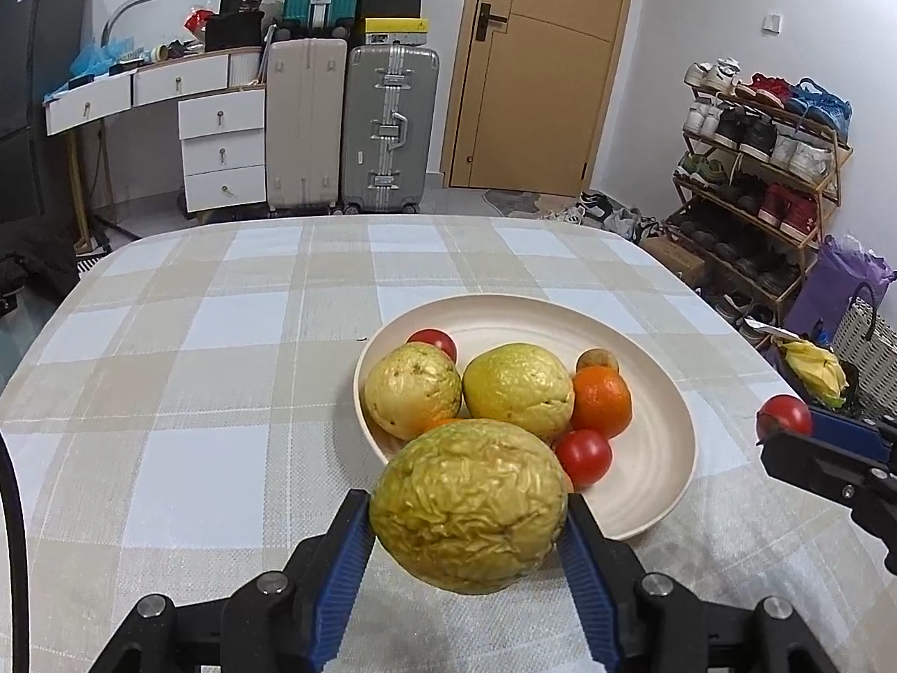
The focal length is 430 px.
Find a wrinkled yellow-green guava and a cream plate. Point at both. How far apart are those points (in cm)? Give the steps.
Wrinkled yellow-green guava: at (469, 507), depth ≈ 10.1 cm
Cream plate: at (647, 479), depth ≈ 25.8 cm
Offset across the image ≈ 12.3 cm
Depth offset = 25.8 − 10.1 = 15.7 cm
Total distance = √(offset across the image² + depth offset²) = √(12.3² + 15.7²) = 19.9 cm
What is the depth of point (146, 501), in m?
0.192
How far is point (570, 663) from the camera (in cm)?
16.9
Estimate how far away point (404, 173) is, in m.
1.730
